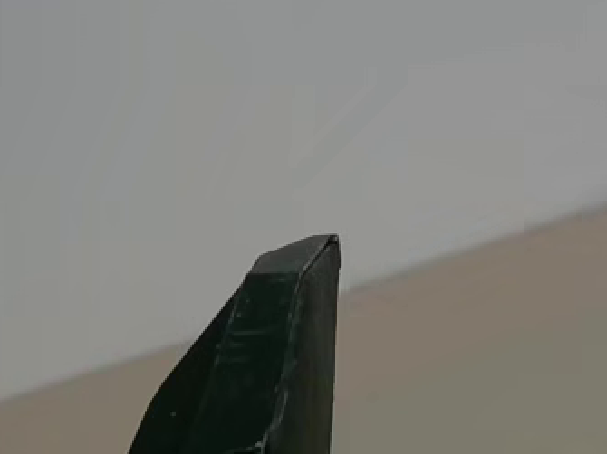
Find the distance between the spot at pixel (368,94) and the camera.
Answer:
about 61.1 cm
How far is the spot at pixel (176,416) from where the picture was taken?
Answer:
about 6.7 cm
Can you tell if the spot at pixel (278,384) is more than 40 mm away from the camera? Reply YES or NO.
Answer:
YES
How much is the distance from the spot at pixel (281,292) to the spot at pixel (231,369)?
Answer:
about 1.1 cm
